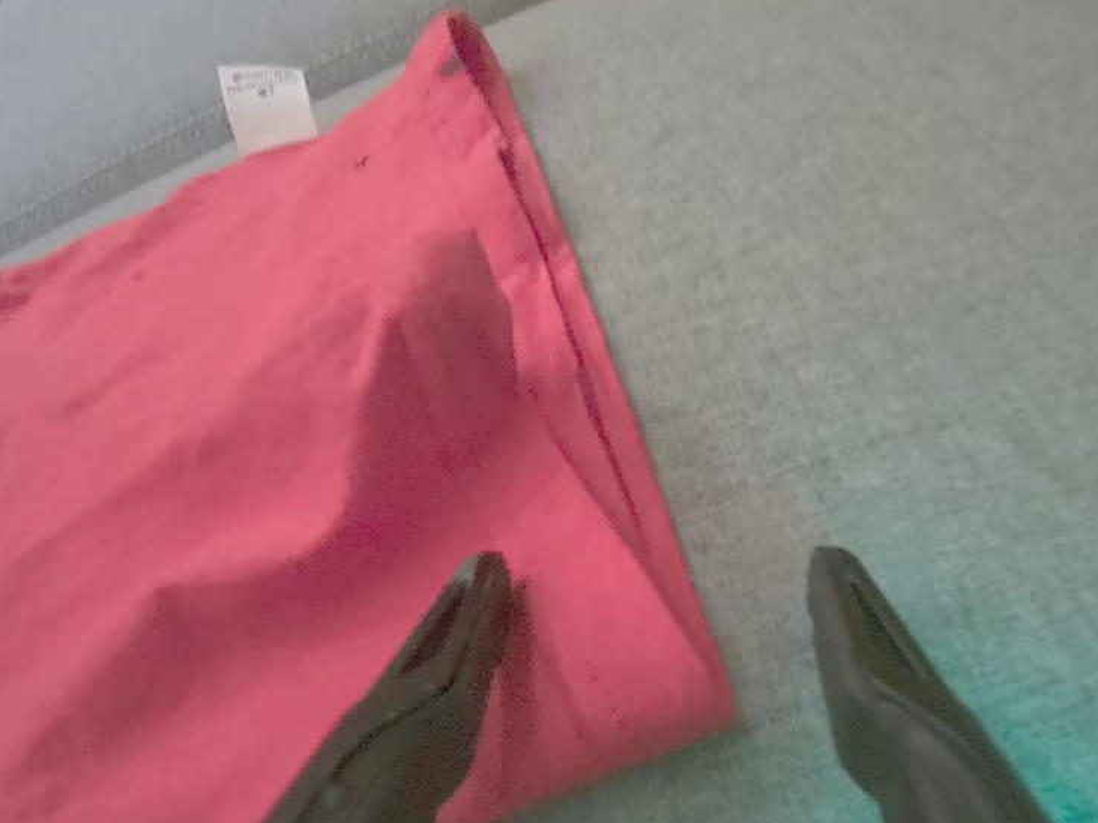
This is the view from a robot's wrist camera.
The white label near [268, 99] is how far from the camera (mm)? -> Approximately 227mm.
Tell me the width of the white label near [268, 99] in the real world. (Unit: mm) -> I'd estimate 25mm.
